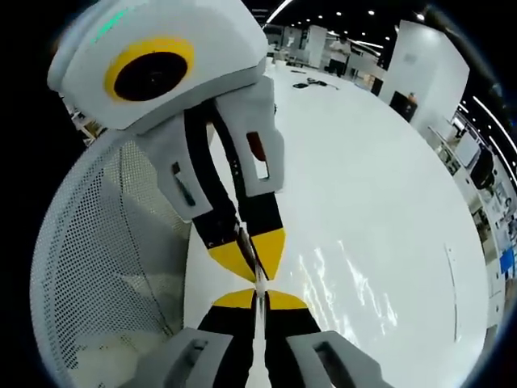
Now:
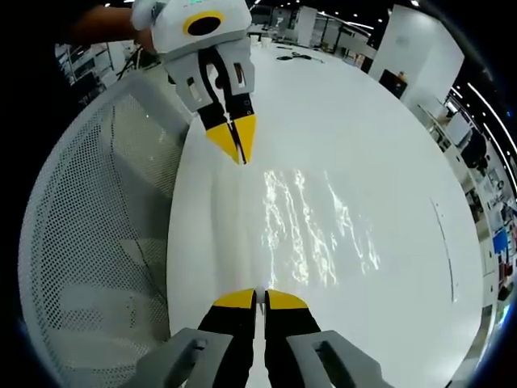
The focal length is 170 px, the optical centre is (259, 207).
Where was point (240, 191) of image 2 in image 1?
hidden
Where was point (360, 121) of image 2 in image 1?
[380, 161]
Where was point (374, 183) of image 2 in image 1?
[395, 237]
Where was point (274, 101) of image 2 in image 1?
[294, 143]
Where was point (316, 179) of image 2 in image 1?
[341, 245]
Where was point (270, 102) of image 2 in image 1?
[290, 144]
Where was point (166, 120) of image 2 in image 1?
hidden
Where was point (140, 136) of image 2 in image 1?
[148, 192]
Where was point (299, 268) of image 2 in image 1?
hidden
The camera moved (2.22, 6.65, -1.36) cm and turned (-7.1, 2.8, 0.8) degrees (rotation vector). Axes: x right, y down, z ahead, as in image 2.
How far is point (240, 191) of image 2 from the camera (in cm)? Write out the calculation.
In image 1: hidden, so can't triangulate
Depth by eye: about 22.4 cm
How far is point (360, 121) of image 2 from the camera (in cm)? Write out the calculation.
In image 1: (380, 161)
Lens distortion: too large to triangulate
Depth by eye: about 36.4 cm
